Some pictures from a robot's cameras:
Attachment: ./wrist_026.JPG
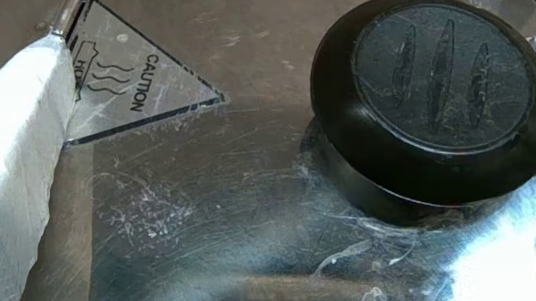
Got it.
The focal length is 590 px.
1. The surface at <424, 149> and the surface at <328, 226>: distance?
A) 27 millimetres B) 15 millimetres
A) 27 millimetres
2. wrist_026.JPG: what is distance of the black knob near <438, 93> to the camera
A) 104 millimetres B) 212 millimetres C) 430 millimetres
A) 104 millimetres
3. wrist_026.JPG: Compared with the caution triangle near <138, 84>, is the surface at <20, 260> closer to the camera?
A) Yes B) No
A) Yes
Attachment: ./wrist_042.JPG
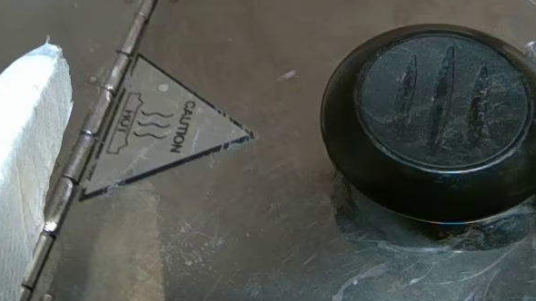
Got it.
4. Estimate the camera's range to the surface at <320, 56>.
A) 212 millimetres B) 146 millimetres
B) 146 millimetres
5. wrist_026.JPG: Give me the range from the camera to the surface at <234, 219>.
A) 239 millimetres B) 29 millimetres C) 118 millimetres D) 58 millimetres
C) 118 millimetres
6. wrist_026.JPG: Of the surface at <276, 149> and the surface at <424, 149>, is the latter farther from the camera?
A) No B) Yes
A) No
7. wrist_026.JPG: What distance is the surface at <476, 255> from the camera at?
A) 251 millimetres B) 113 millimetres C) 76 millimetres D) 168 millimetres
B) 113 millimetres
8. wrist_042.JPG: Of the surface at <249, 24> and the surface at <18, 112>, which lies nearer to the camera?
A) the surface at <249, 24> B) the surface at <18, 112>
B) the surface at <18, 112>
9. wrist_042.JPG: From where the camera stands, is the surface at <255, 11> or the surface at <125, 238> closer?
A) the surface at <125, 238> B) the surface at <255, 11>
A) the surface at <125, 238>
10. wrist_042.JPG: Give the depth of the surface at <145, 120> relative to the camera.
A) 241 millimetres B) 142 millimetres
B) 142 millimetres
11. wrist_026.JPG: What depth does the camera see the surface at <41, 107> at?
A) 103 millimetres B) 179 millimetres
A) 103 millimetres
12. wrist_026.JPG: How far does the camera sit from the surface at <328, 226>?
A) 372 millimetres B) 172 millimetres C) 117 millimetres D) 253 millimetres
C) 117 millimetres
